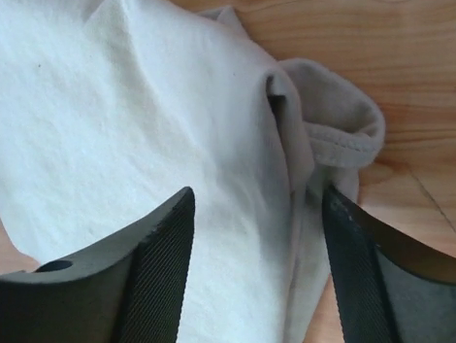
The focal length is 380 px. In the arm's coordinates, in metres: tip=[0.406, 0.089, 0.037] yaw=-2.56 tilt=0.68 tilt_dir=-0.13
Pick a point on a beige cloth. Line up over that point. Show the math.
Beige cloth: pixel (112, 97)
Going straight down, the gripper lands at: (258, 198)
Gap right in the picture ≈ -0.077 m
Gap up in the picture ≈ 0.030 m
Picture right, in the arm's axes = (cos(yaw), sin(yaw)) = (cos(-2.56), sin(-2.56)) = (-0.836, -0.549)
Picture up, in the arm's axes = (-sin(yaw), cos(yaw)) = (0.549, -0.836)
Move = gap right × picture right + gap up × picture up = -0.077 × (-0.836, -0.549) + 0.030 × (0.549, -0.836) = (0.081, 0.017) m
Goal = tip + move = (0.406, 0.089) + (0.081, 0.017) = (0.487, 0.106) m
Length of the move = √(0.081² + 0.017²) = 0.083 m
Lined up before moving (within 0.02 m)? 0.083 ≥ 0.02, so no
